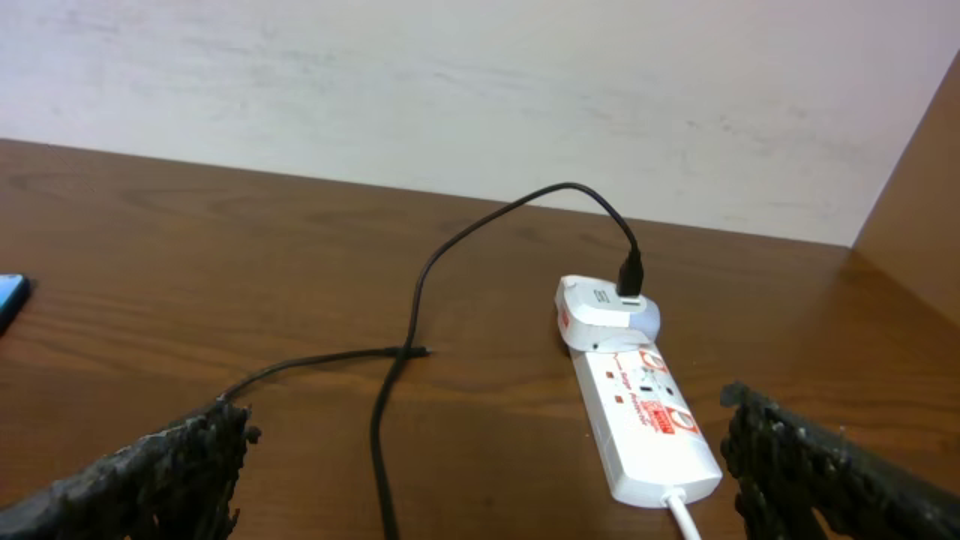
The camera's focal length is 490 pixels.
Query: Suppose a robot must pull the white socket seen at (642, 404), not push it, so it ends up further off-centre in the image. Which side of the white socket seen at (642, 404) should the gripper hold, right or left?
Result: right
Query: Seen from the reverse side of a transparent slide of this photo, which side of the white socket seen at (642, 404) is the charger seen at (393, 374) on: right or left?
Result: right
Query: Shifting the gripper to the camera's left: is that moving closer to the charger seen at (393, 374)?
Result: yes
